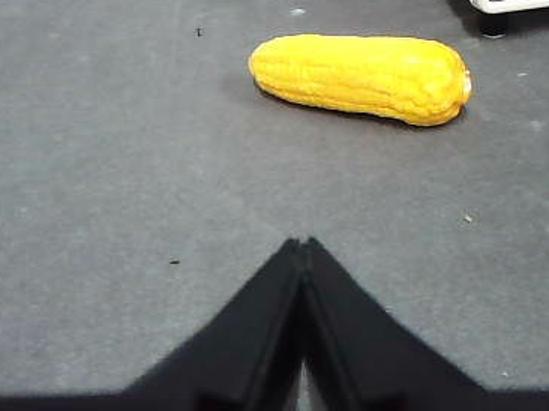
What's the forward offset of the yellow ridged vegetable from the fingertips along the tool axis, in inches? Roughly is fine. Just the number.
10
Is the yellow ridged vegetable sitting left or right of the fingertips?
right
